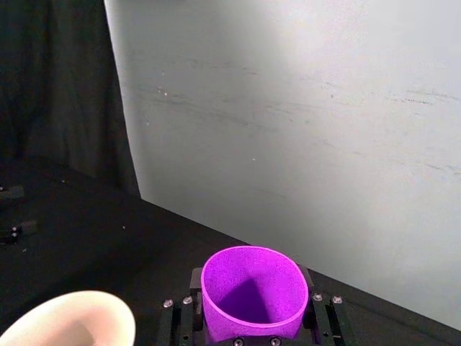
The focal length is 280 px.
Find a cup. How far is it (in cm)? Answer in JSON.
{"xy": [85, 317], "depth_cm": 33.8}
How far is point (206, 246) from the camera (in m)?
0.529
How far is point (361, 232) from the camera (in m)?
0.734
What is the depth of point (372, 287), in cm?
77.9
